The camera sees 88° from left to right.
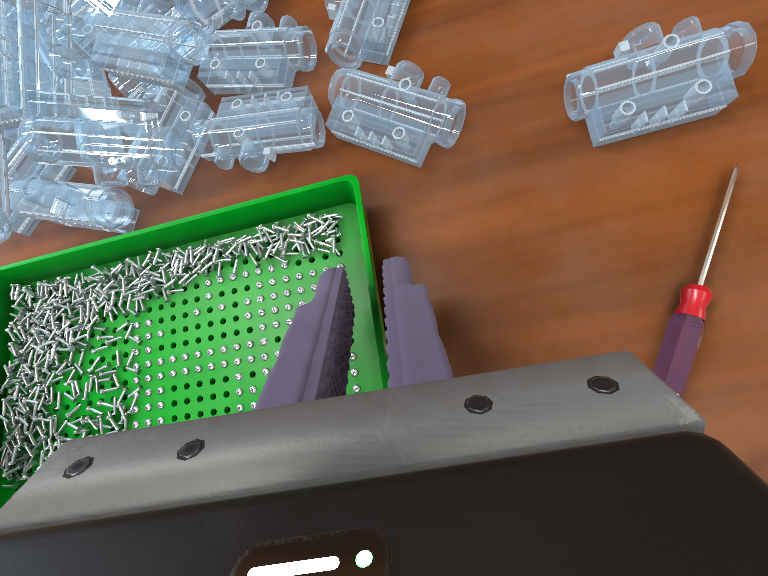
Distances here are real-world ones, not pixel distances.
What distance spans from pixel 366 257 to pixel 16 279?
0.244 metres

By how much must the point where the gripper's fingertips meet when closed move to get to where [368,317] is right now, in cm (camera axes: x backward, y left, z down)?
(-2.7, 0.1, 1.6)

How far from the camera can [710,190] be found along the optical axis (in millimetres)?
199

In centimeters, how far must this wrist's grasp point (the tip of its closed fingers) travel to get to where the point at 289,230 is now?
7.7

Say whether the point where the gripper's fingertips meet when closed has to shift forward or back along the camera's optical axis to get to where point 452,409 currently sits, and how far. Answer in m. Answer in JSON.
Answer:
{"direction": "back", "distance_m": 0.118}

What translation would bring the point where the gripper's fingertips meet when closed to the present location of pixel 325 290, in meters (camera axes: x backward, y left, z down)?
(0.029, 0.016, 0.002)

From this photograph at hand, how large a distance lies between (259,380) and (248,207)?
9.6cm

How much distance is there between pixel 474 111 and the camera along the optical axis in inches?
9.35

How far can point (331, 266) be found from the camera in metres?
0.224

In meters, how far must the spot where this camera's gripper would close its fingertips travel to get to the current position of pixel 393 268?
0.025

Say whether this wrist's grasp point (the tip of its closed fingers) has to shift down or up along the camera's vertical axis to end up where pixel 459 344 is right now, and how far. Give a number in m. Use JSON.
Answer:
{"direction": "down", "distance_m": 0.030}

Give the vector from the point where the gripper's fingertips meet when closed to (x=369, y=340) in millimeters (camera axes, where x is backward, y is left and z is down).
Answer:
(-24, 0, 28)

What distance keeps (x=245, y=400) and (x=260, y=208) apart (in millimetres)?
107

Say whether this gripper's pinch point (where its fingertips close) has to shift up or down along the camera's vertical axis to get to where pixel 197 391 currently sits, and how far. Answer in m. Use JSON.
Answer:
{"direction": "down", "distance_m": 0.059}

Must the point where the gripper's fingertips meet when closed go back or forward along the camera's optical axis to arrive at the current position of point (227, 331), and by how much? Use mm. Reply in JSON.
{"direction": "forward", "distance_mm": 43}

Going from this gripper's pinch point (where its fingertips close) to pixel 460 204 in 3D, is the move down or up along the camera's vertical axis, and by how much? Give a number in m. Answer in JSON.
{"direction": "up", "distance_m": 0.047}

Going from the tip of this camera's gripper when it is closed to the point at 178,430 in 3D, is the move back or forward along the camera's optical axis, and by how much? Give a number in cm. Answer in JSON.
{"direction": "back", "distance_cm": 11.0}

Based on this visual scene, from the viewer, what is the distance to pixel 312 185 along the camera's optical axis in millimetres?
216

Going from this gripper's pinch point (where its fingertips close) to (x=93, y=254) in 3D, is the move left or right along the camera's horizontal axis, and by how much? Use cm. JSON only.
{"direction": "left", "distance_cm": 17.4}

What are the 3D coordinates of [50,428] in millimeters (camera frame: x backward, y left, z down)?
(-236, 197, 83)
